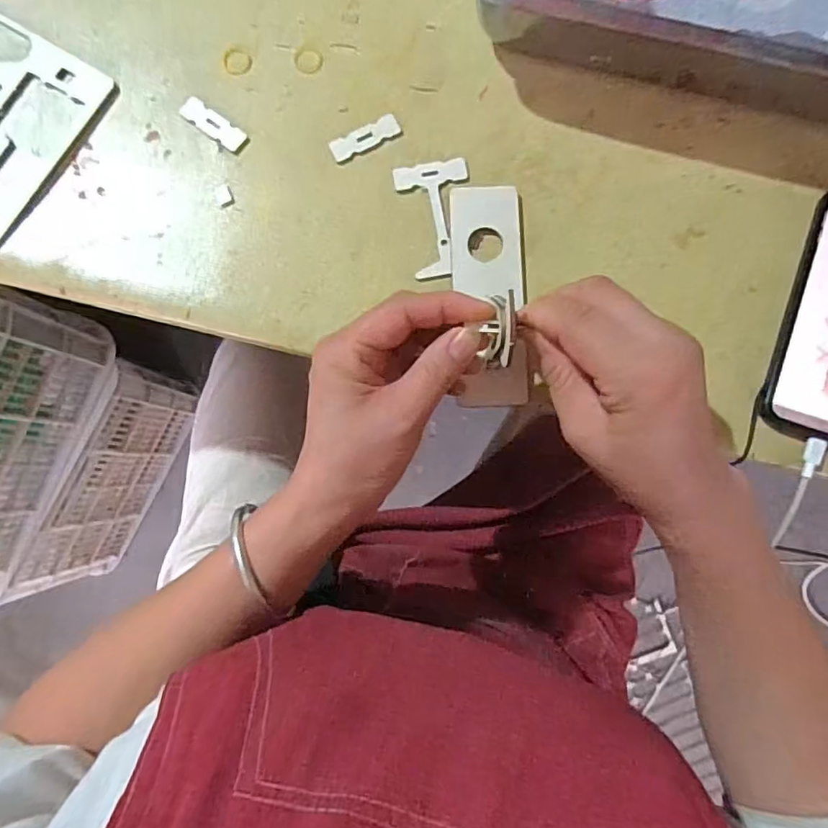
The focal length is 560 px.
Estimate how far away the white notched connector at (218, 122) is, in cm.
38.2
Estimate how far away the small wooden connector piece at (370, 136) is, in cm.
38.1
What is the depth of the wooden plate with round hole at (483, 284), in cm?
36.5
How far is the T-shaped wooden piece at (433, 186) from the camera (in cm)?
37.5
